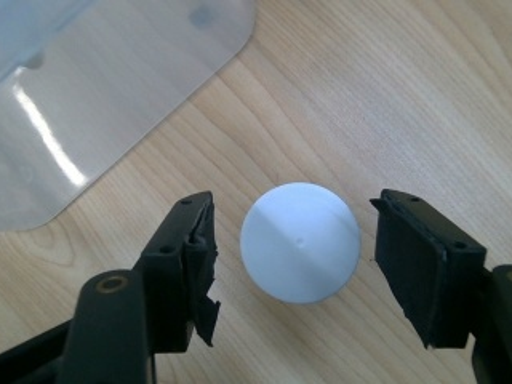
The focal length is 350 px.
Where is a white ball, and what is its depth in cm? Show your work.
Pixel: (300, 231)
Opposite edges: (300, 183), (300, 303)
Size in pixels = 303 − 183 = 120 px
True size ≈ 3.9 cm
Distance = focal length × true size / size in pixels = 350 × 3.9 / 120 = 11.4 cm
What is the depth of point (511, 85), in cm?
17.3
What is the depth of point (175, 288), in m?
0.07
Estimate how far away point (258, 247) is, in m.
0.11
